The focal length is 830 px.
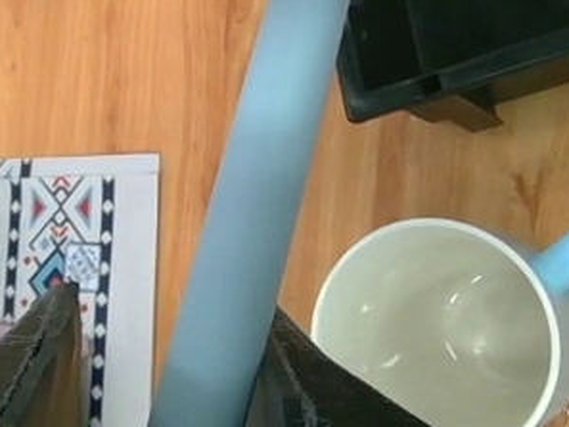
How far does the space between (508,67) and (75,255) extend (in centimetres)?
29.1

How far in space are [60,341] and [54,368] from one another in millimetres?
10

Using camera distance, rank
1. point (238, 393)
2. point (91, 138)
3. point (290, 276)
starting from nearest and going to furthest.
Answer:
point (238, 393), point (290, 276), point (91, 138)

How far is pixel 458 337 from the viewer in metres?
0.351

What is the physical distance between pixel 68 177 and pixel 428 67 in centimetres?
22.9

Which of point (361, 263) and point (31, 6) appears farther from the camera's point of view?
point (31, 6)

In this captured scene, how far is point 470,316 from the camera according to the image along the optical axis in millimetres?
352

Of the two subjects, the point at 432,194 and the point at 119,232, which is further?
the point at 119,232

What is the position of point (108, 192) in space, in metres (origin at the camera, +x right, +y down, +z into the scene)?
(-0.105, -0.012, 0.483)

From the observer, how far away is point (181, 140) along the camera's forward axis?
46.3cm

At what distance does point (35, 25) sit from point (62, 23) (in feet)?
0.079

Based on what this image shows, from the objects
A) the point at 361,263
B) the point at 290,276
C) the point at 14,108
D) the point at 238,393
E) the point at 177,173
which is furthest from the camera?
the point at 14,108

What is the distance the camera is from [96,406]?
1.570 feet

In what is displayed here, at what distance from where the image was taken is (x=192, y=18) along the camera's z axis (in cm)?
46.4

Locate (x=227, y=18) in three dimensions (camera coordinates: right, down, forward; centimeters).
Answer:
(-3.3, -10.7, 45.4)

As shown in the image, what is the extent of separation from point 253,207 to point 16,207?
0.453m

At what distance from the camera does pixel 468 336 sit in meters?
0.352

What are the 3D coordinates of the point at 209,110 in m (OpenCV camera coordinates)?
(-0.042, -0.057, 0.455)

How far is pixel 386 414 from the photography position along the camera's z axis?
92 mm

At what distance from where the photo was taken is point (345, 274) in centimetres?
29.8

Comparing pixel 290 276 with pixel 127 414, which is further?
pixel 127 414

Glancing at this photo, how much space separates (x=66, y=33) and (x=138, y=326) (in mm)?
191

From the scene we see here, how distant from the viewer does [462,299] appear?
0.349m
